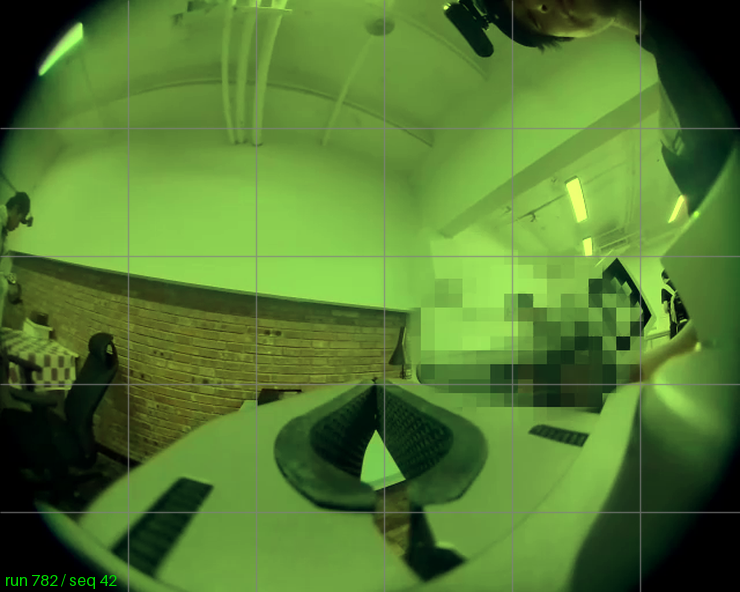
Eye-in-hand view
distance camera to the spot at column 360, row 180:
1.52 meters.
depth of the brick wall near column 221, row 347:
0.87 meters.
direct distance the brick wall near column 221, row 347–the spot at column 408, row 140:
2.44 meters.
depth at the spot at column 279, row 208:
1.12 meters.
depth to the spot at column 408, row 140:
1.48 meters.
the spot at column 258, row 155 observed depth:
1.13 meters.
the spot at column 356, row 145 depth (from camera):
1.54 meters.
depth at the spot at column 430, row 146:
1.50 meters.
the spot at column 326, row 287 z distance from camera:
1.14 meters.
